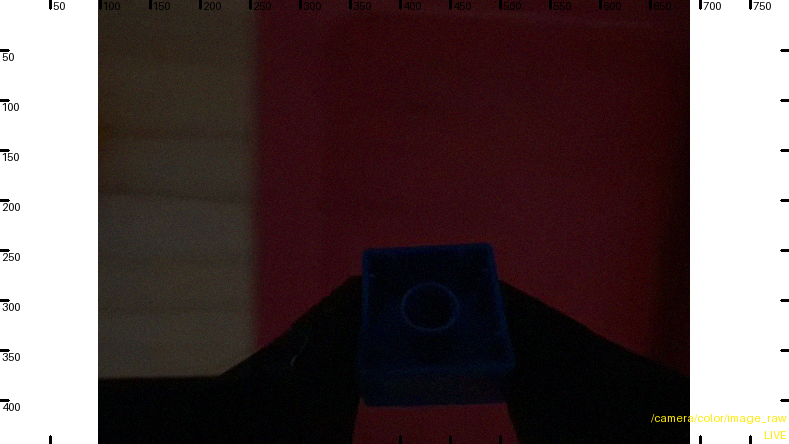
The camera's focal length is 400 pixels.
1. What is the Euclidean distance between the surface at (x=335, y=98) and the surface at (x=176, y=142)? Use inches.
It's about 2.9 in.
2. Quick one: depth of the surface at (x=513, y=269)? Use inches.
7.7 in or so.
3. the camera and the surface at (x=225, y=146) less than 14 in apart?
Yes
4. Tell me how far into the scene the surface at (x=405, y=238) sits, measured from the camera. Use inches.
It's roughly 7.5 in from the lens.
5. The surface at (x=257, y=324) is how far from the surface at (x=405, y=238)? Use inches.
3.3 in
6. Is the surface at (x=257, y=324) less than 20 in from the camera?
Yes
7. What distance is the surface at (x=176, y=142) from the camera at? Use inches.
Maybe 7.1 in.
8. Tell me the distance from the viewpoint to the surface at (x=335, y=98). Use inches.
About 7.1 in from the camera.
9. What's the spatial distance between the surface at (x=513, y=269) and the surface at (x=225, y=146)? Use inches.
Roughly 5.8 in.
